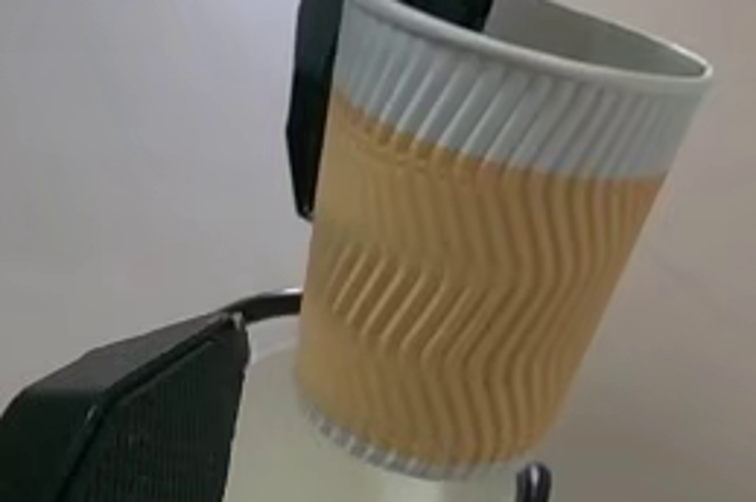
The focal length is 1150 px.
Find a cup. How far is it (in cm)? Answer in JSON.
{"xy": [497, 159], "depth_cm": 19.5}
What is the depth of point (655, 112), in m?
0.200
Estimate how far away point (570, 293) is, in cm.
21.5
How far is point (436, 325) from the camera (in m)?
0.213
